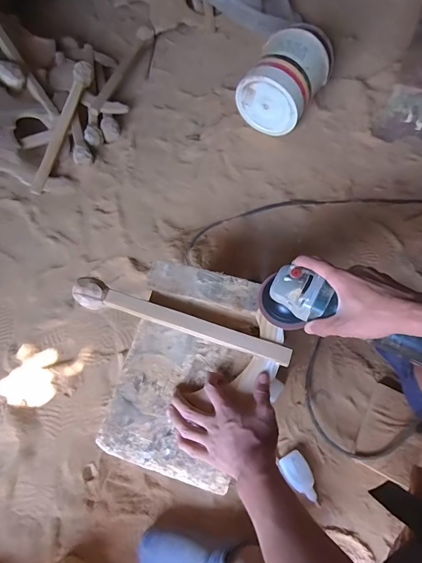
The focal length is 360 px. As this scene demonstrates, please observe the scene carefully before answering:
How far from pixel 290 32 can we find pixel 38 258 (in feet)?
2.751

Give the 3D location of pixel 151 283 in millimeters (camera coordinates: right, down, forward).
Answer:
(-106, 3, 633)

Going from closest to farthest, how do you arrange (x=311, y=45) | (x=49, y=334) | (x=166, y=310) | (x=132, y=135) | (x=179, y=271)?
(x=166, y=310) → (x=179, y=271) → (x=49, y=334) → (x=311, y=45) → (x=132, y=135)

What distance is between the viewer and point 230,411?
0.493 meters

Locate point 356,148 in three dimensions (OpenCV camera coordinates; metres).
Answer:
(0.394, -0.360, 0.966)

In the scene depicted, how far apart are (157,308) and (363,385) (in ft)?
1.432

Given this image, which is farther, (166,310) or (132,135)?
(132,135)

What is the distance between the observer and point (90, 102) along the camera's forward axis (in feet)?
3.247

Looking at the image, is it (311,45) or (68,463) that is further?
(311,45)

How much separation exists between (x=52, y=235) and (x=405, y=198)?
0.882 metres

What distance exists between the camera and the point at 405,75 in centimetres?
83.5

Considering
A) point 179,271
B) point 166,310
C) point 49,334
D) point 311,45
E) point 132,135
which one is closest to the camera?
point 166,310

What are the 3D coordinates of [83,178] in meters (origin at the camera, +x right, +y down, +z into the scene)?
(-0.342, -0.276, 0.957)

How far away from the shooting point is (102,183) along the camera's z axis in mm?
950

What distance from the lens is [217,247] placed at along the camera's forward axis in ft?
2.842

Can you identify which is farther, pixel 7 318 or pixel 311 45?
pixel 311 45

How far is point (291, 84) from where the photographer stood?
2.846 ft

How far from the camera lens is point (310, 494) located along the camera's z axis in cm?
61.3

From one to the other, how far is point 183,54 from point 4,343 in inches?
39.24

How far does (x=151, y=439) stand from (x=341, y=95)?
3.413 ft

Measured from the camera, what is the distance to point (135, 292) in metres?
0.817

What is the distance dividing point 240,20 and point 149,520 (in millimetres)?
1281

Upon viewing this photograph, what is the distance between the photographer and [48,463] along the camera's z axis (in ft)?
2.225
